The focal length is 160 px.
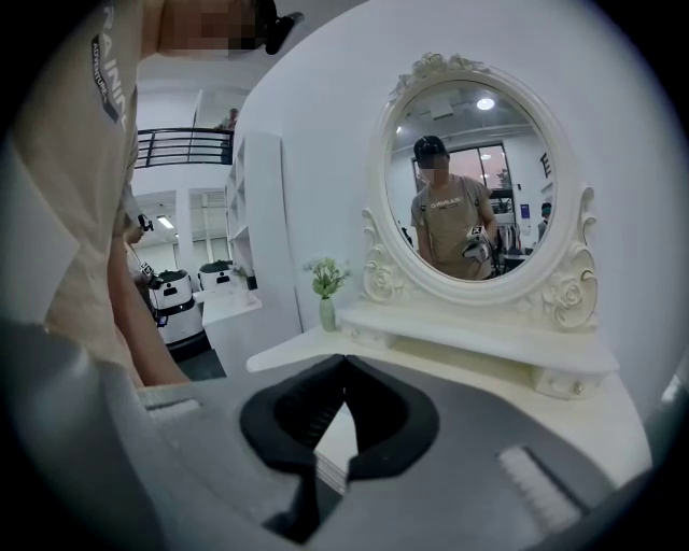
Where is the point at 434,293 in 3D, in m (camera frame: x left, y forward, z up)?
(-0.248, 0.418, -0.058)

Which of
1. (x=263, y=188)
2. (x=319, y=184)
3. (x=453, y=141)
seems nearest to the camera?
(x=453, y=141)

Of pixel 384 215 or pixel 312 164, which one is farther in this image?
pixel 312 164

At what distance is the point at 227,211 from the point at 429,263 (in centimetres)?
182.8

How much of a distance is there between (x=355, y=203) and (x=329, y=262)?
25.0cm

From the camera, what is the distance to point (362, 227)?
58.9cm

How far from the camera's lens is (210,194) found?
2.388 meters

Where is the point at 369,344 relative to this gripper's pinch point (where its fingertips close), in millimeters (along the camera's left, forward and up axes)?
(-82, 360, -166)

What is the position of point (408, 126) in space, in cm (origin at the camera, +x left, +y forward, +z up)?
(-20.6, 40.3, 47.3)

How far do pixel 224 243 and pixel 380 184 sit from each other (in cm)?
407.0

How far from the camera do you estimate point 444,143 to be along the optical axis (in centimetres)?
36.1

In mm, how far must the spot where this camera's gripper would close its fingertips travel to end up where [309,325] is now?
1081

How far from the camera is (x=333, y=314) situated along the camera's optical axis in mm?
595

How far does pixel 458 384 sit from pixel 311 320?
0.920 m

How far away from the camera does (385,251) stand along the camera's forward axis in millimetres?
505

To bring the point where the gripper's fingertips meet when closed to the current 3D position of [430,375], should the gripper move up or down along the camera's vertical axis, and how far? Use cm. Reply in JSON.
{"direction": "down", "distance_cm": 19.3}

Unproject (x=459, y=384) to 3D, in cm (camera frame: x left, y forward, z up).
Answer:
(-25.5, 27.7, -25.1)

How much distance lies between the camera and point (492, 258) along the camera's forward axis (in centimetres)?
33.2

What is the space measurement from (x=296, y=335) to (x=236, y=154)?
1.512 m

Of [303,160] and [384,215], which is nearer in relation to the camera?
[384,215]

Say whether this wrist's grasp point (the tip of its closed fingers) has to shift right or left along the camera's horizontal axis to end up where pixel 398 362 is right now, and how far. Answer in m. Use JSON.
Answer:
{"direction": "right", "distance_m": 0.151}

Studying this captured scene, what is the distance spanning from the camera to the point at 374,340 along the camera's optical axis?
1.486 feet

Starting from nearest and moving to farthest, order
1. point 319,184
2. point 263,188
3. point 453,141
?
1. point 453,141
2. point 319,184
3. point 263,188

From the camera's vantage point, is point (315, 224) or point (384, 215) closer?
point (384, 215)

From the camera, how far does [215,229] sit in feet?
10.218

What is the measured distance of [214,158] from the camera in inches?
88.44

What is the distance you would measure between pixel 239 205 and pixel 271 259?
1.775ft
